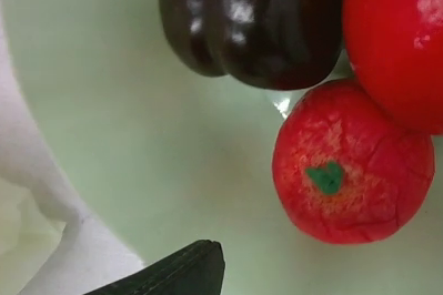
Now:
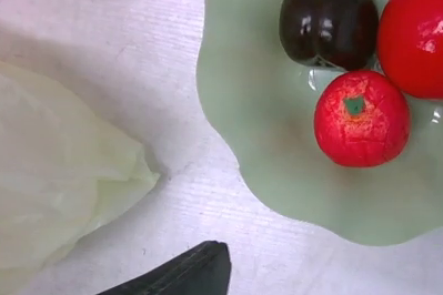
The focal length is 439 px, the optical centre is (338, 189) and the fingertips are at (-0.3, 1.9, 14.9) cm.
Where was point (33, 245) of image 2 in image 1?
out of view
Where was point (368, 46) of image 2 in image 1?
[328, 36]
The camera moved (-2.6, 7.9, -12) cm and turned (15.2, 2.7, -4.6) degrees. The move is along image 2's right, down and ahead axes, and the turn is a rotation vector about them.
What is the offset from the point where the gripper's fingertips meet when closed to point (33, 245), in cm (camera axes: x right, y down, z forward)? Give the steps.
Match in image 1: out of view, so can't triangulate
Depth ≈ 27.4 cm
Right of the camera ≈ -19.3 cm
Down from the camera ≈ 3.6 cm
From the fingertips = (right, down, depth) - fingertips = (-19.3, 3.6, 27.4) - (-0.3, 1.9, 14.9) = (-19.0, 1.7, 12.5) cm
Is that point where the fingertips would close? no
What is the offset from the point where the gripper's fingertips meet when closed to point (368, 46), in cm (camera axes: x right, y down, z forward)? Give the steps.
Match in image 1: (328, 36)
Lens distortion: small
With the camera's turn undone = (328, 36) rotated by (-15.2, -2.7, 4.6) degrees = (315, 157)
Disparity in y = 157 - 46 = 111 px
Pixels from centre = 157 - 189 = -32 px
Depth = (focal length · move down - pixels from centre · move ahead) / disparity = (439 · 7.9 - (-32) · (-12)) / 111 = (3468.1 - 384) / 111 = 3084.1 / 111 = 27.8 cm
Right of the camera = (x - centre x) · depth / focal length = (368 - 338) · 27.8 / 439 = 1.9 cm
Down from the camera = (y - centre y) · depth / focal length = (46 - 189) · 27.8 / 439 = -9.1 cm
From the fingertips = (right, down, depth) - fingertips = (1.9, -9.1, 27.8) - (-0.3, 1.9, 14.9) = (2.2, -11.0, 12.9) cm
Is that point where the fingertips would close? no
